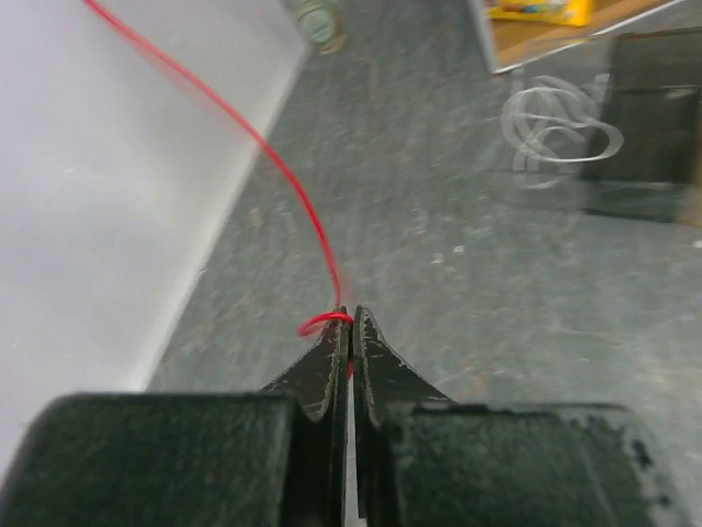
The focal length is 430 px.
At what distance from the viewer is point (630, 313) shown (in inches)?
13.97

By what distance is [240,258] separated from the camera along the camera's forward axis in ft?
1.910

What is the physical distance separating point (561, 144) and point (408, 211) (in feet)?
0.568

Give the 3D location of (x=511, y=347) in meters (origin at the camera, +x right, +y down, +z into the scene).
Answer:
(0.138, 0.074, 0.384)

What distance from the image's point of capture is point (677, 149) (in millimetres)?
390

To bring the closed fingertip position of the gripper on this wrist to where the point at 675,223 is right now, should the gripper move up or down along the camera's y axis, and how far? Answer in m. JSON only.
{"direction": "up", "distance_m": 0.055}

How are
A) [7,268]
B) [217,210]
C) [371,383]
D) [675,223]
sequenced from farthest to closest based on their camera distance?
[217,210]
[7,268]
[675,223]
[371,383]

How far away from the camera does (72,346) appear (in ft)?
1.666

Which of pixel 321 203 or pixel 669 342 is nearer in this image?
pixel 669 342

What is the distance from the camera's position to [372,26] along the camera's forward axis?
2.213 feet

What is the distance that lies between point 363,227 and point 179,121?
299 millimetres

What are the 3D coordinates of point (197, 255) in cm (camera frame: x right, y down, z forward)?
(-23.2, -1.3, 62.3)

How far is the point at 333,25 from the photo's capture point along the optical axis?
64.8cm

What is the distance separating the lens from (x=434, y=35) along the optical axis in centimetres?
60.2

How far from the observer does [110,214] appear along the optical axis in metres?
0.523

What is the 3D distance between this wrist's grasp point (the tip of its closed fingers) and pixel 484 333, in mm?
281

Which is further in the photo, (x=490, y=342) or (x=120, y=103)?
(x=120, y=103)

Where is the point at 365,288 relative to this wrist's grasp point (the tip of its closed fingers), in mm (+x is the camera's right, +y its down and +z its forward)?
(11, 7, 327)

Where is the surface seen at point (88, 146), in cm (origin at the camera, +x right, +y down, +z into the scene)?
(-31.1, -13.6, 49.1)

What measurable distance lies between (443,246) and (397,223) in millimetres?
66

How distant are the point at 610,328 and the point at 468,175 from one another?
0.216m

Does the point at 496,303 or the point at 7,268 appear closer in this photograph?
the point at 496,303

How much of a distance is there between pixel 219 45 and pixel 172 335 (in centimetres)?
41.7

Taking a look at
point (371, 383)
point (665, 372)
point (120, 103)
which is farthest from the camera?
point (120, 103)

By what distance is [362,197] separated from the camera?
53.5 cm

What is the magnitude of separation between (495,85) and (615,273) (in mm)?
274

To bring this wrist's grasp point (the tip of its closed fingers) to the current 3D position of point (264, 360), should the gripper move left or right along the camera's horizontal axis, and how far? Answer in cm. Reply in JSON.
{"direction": "left", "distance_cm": 10.5}
